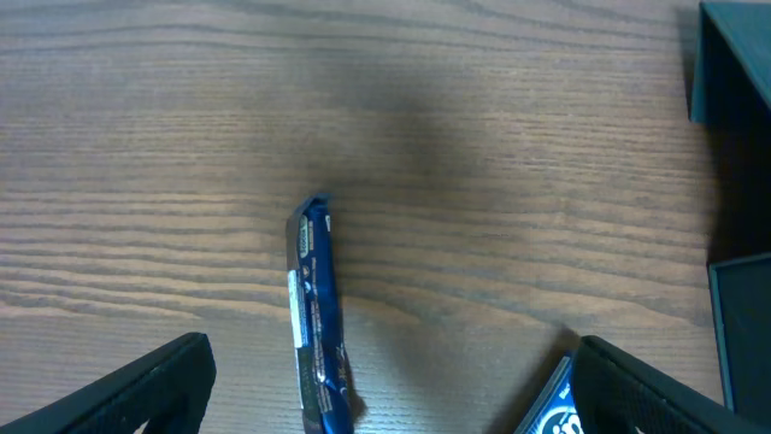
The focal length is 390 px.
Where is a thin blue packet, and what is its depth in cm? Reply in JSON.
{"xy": [315, 303], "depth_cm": 21.3}
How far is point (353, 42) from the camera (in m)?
0.29
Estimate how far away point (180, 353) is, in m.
0.08
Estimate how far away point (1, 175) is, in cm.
26.9
